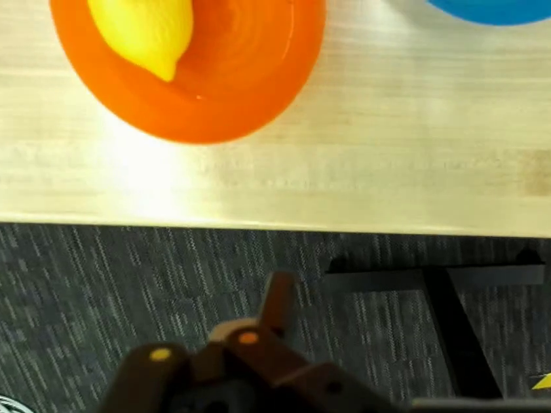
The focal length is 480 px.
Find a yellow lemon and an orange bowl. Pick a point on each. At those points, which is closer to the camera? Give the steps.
Yellow lemon: pixel (145, 33), depth: about 21.1 cm
Orange bowl: pixel (246, 98), depth: about 24.1 cm
Comparison: 21.1 < 24.1
Closer to the camera: yellow lemon
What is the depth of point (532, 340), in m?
1.463
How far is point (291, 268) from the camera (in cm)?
140.8
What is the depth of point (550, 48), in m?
0.254
